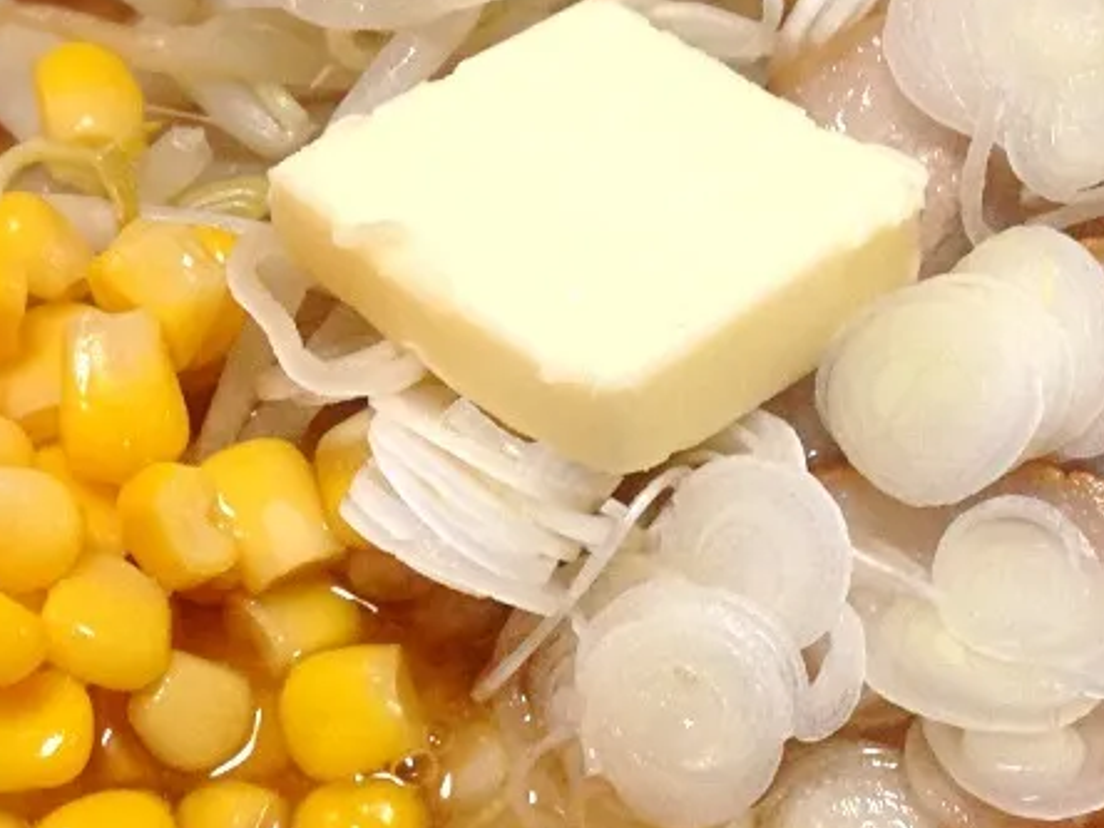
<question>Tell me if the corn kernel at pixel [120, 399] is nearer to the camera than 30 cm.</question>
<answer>yes</answer>
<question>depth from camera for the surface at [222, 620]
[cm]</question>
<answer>20.5 cm from the camera.</answer>
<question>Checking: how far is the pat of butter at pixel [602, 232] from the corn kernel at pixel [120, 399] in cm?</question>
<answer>About 3.2 cm.</answer>
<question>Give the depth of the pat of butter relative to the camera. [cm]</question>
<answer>19.4 cm from the camera.</answer>
